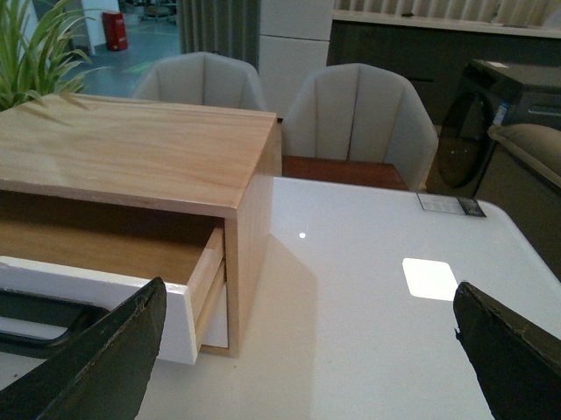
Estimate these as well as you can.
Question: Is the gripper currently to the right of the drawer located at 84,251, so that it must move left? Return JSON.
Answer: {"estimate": true}

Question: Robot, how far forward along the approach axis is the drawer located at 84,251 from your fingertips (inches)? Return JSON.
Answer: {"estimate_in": 8.3}

